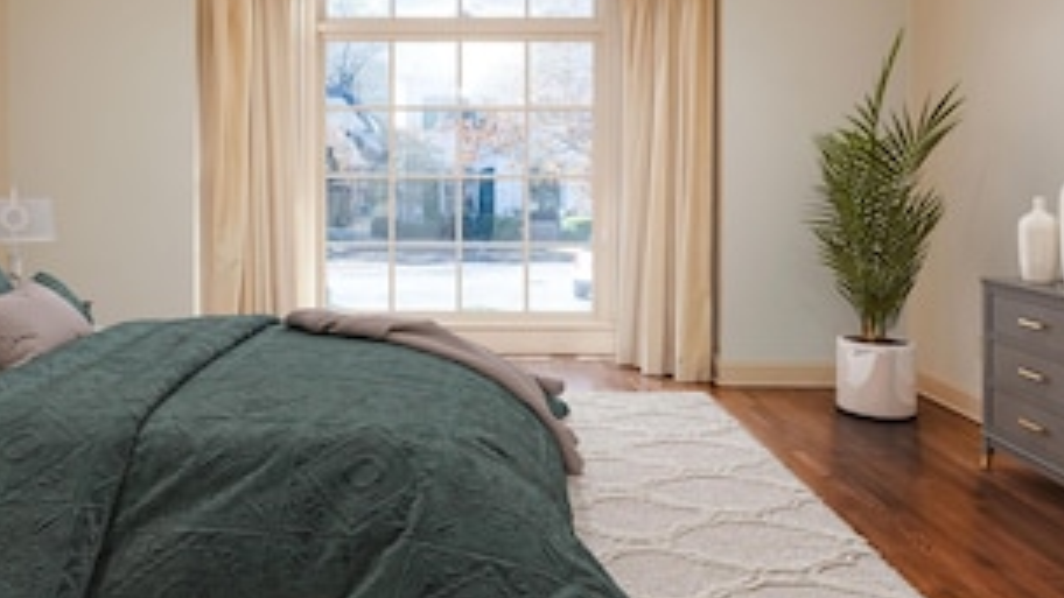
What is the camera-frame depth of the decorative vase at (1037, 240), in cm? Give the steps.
Opposite edges: (1037, 197), (1039, 284)
Physical size across the line of sight: about 31.4 cm
Apparent size = sqrt((1039 - 1037)^2 + (284 - 197)^2) = 87 px
Focal length: about 990 px
Distance = focal length * physical size / apparent size = 990 * 31.4 / 87 = 357.3 cm
